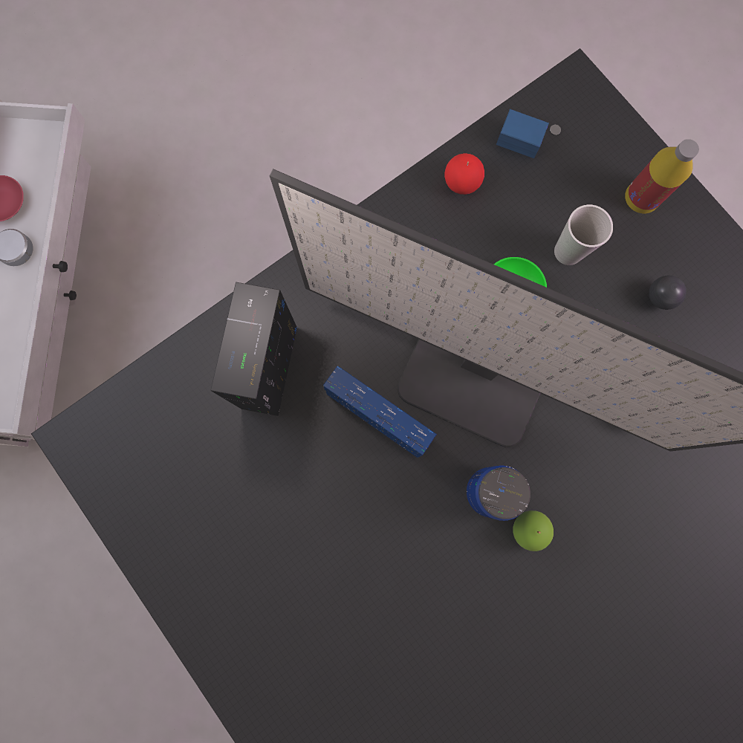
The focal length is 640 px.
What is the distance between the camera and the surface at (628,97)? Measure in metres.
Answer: 2.046 m
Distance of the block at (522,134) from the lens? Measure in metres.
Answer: 1.105 m
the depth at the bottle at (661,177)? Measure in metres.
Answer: 1.011 m
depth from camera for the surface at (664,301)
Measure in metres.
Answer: 1.051 m
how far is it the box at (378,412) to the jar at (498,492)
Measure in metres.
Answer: 0.210 m
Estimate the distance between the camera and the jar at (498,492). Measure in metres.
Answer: 0.928 m
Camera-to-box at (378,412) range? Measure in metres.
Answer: 0.962 m
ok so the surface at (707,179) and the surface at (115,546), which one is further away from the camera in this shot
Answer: the surface at (707,179)
